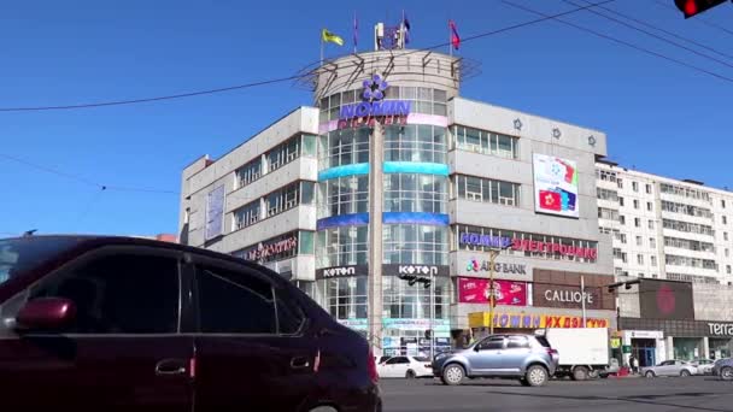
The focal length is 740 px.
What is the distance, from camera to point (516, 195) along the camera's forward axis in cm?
5916

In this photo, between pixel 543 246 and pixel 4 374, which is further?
pixel 543 246

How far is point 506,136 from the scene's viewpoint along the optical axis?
197ft

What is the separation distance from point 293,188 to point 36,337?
5640 cm

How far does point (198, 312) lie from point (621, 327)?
7269 centimetres

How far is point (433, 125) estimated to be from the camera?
56375mm

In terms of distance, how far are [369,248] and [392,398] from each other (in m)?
38.5

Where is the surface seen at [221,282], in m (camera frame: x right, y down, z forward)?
(-0.86, 0.46, 4.41)

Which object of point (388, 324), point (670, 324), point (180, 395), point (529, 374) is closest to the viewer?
point (180, 395)

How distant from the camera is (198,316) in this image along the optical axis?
4.12 meters

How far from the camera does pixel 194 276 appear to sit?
4250mm

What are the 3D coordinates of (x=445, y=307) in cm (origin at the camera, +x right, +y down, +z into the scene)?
(579, 746, 5431)

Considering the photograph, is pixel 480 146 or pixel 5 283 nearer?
pixel 5 283

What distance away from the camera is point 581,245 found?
202 ft

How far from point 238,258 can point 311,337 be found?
27.4 inches

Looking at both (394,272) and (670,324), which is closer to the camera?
(394,272)

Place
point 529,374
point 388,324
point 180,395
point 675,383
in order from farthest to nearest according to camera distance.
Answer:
point 388,324
point 675,383
point 529,374
point 180,395

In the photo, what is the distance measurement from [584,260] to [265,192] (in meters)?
27.3

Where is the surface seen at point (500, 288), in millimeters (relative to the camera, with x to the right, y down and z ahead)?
(10159, 6241, 56031)

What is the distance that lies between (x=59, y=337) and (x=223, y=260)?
1285mm

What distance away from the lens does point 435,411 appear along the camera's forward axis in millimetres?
11977

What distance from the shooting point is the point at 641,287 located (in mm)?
76375

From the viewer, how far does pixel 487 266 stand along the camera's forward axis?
182 feet
